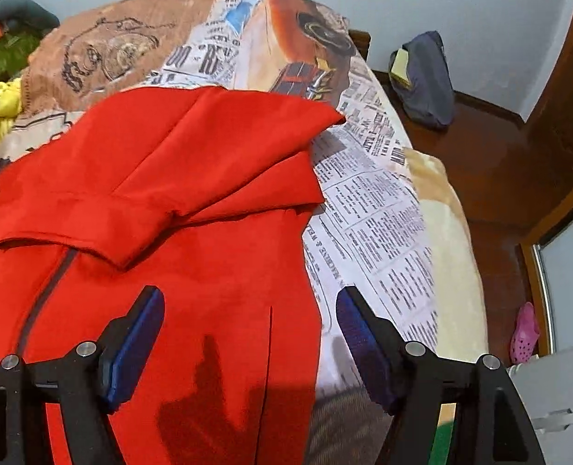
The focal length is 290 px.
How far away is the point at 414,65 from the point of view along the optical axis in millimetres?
1058

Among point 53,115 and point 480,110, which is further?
point 480,110

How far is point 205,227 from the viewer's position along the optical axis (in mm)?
219

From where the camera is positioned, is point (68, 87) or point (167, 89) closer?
point (167, 89)

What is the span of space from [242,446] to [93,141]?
0.289 metres

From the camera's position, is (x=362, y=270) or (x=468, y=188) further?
(x=468, y=188)

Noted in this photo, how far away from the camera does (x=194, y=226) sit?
0.722ft

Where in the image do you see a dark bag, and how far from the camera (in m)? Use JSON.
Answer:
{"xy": [426, 80], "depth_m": 1.062}

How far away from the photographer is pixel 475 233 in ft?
3.014

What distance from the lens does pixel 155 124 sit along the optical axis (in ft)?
0.766

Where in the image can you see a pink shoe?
[525, 330]

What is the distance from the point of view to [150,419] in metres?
0.124

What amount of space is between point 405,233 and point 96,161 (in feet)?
0.951

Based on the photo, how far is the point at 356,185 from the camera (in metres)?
0.264

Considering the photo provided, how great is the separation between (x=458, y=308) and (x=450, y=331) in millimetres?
29

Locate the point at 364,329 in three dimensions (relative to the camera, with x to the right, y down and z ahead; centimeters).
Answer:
(2.6, 3.2, 8.8)

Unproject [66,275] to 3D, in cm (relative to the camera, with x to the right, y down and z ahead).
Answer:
(-17.0, 3.7, 17.3)

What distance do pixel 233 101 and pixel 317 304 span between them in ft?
0.649

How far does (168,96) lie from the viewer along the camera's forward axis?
0.247 metres
